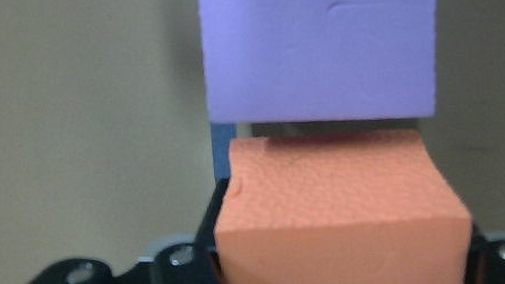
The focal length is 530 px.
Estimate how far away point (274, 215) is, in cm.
11.9
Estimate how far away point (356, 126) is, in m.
0.174
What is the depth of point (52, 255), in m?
0.222
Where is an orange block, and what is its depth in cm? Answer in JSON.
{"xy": [343, 232], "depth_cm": 11.5}
